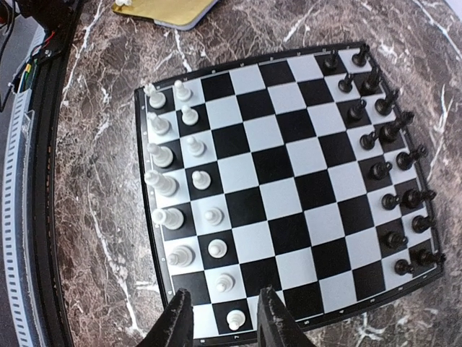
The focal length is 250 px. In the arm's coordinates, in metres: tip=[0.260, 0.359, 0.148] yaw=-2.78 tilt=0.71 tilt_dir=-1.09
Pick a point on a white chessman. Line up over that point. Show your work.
White chessman: at (164, 184)
Going straight down, the gripper lands at: (238, 268)
Offset right in the image ~ -0.061 m
Offset up in the image ~ 0.070 m
Image right, in the arm's axes = (cos(yaw), sin(yaw)) = (cos(-2.78), sin(-2.78)) = (-0.935, -0.354)
Image up, in the arm's axes = (-sin(yaw), cos(yaw)) = (0.354, -0.935)
Move = offset right * image right + offset up * image up = -0.061 * (-0.935, -0.354) + 0.070 * (0.354, -0.935) = (0.082, -0.044) m
Target = tip + move = (0.260, 0.359) + (0.082, -0.044) = (0.342, 0.315) m
Length of the move = sqrt(0.082**2 + (-0.044)**2) = 0.093 m
Already lined up (within 0.02 m)? 0.093 >= 0.02, so no
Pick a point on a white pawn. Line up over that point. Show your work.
White pawn: at (201, 178)
Going straight down, the gripper lands at: (238, 268)
Offset right in the image ~ -0.032 m
Offset up in the image ~ 0.077 m
Image right, in the arm's axes = (cos(yaw), sin(yaw)) = (cos(-2.78), sin(-2.78)) = (-0.935, -0.354)
Image up, in the arm's axes = (-sin(yaw), cos(yaw)) = (0.354, -0.935)
Move = offset right * image right + offset up * image up = -0.032 * (-0.935, -0.354) + 0.077 * (0.354, -0.935) = (0.057, -0.061) m
Target = tip + move = (0.260, 0.359) + (0.057, -0.061) = (0.317, 0.298) m
Length of the move = sqrt(0.057**2 + (-0.061)**2) = 0.083 m
Already lined up (within 0.02 m)? 0.083 >= 0.02, so no
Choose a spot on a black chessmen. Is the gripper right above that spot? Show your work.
Black chessmen: at (405, 159)
Going straight down, the gripper lands at: (238, 268)
Offset right in the image ~ 0.162 m
Offset up in the image ~ 0.088 m
Image right, in the arm's axes = (cos(yaw), sin(yaw)) = (cos(-2.78), sin(-2.78)) = (-0.935, -0.354)
Image up, in the arm's axes = (-sin(yaw), cos(yaw)) = (0.354, -0.935)
Move = offset right * image right + offset up * image up = 0.162 * (-0.935, -0.354) + 0.088 * (0.354, -0.935) = (-0.120, -0.140) m
Target = tip + move = (0.260, 0.359) + (-0.120, -0.140) = (0.140, 0.219) m
Length of the move = sqrt((-0.120)**2 + (-0.140)**2) = 0.184 m
Lined up (within 0.02 m)? 0.184 >= 0.02, so no
